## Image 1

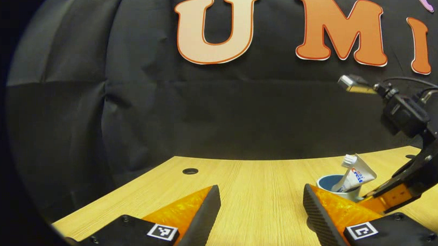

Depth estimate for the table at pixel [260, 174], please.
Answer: Approximately 52.3 cm.
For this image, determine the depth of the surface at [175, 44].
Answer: 51.8 cm.
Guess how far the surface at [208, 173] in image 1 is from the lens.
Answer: Its depth is about 56.1 cm.
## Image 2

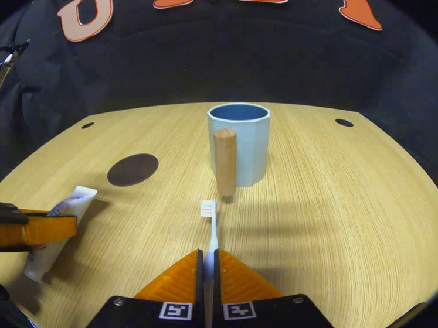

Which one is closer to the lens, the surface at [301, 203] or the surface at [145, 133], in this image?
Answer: The closer one is the surface at [301, 203].
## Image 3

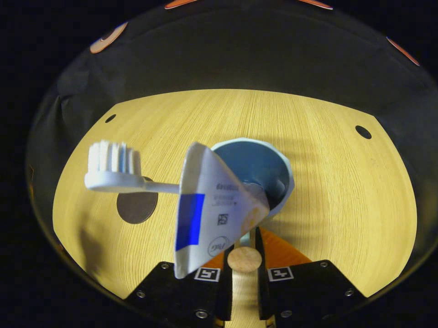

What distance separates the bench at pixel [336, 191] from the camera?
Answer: Close to 17.7 cm.
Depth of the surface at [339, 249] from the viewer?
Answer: The depth is 12.2 cm.
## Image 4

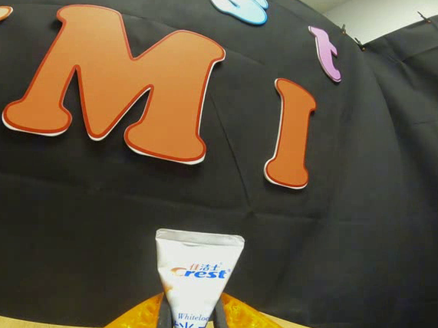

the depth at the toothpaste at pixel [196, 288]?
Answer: It's about 10.8 cm away.
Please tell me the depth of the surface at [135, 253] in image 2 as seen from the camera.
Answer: Its depth is about 17.8 cm.
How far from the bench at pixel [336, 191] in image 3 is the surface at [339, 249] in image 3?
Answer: The distance is about 10.9 cm.
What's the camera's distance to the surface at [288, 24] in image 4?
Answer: Its depth is about 71.4 cm.
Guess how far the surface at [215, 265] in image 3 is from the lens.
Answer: It's about 7.8 cm away.
